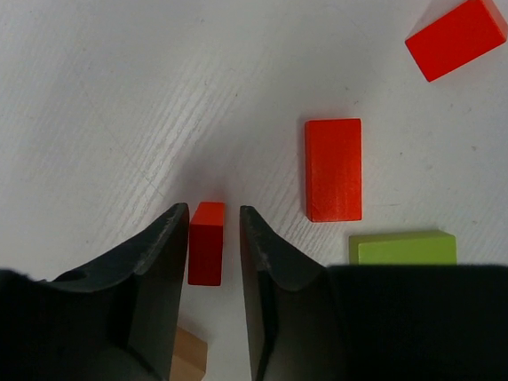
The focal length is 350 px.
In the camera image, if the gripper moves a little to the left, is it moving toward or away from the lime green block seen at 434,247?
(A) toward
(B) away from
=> (B)
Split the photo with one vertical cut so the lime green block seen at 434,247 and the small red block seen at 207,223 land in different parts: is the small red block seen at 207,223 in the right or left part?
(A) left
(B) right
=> (A)
